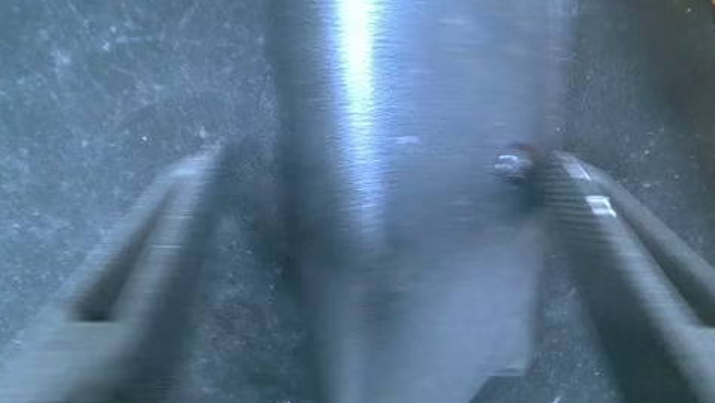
1. please estimate depth for the spot at (275, 38)
[m] Number only.
0.121
2. Tell me which of the spot at (436, 385) and the spot at (371, 109) is more distant from the lens.
spot at (436, 385)
3. Say the depth of the spot at (174, 278). [m] Number only.
0.085
4. Compute the depth of the spot at (350, 340) in camera coordinates. [m] Number only.
0.118
5. How far away does the spot at (484, 275) sit from the point where this was shot (m)? Number only.
0.122
6. Depth to the spot at (634, 123), please. [m] Number only.
0.146
7. How far would I have to move to get from the spot at (275, 38) to the spot at (436, 385) in a straight line (m)? Number only.
0.098
